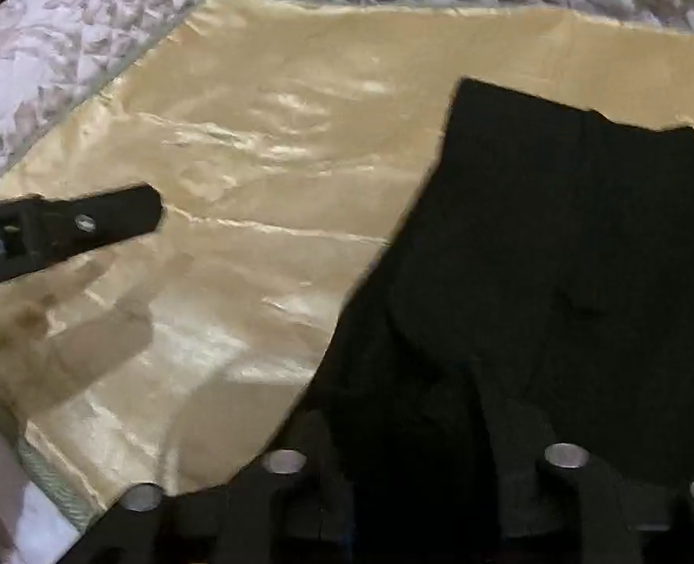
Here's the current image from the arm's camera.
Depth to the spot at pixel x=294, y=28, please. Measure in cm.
42.3 cm
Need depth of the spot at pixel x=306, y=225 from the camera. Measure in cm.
22.4 cm
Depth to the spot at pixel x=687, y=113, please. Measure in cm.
21.0 cm
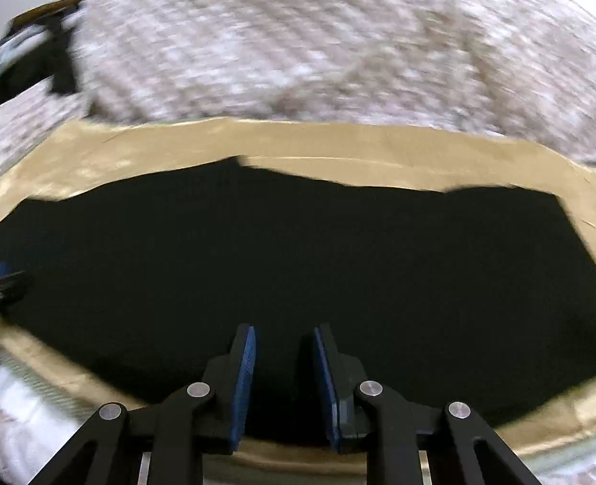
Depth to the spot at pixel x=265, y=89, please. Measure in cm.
47.2 cm
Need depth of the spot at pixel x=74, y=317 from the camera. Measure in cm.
13.6 cm
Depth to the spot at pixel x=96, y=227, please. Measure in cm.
21.6 cm
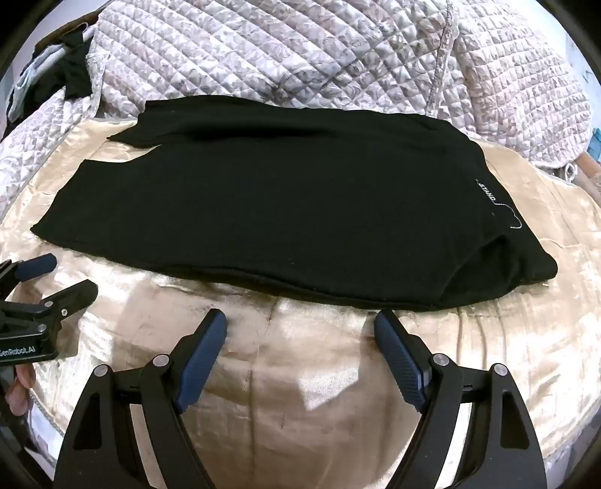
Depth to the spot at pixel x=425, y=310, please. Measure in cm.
11.3 cm
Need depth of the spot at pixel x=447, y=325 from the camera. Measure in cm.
11.0 cm
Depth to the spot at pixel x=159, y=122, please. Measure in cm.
28.4 cm
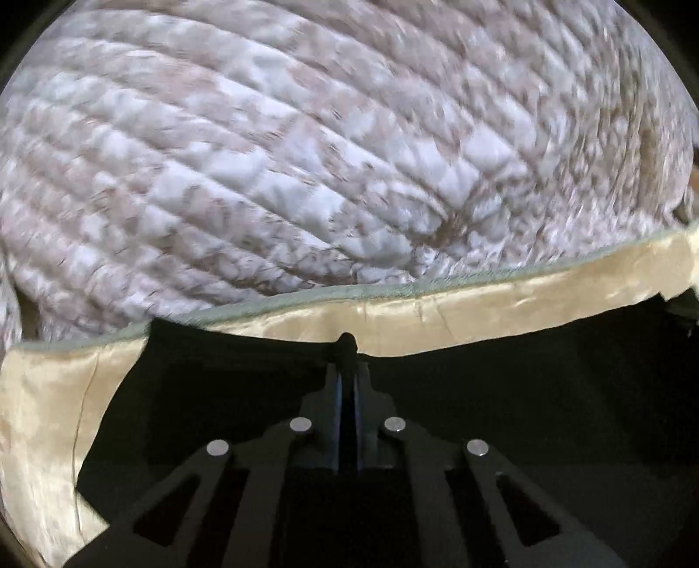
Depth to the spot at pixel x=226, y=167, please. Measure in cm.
15.6 cm
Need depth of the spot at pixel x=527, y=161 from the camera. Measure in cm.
16.4 cm
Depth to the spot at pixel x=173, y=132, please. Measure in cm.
13.4 cm
